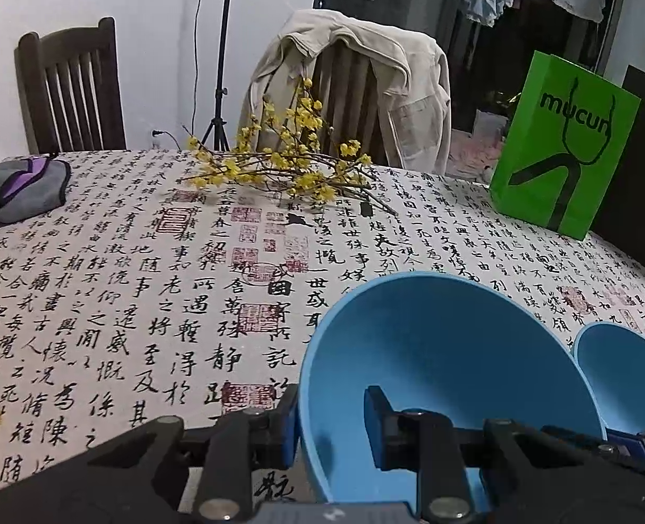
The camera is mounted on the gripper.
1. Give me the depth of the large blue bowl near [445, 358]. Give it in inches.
8
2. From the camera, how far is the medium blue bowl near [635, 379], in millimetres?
274
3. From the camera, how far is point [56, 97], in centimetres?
69
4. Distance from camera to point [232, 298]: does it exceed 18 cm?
Yes.
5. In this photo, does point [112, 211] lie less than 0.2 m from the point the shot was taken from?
No.
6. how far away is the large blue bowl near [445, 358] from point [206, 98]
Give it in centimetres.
171
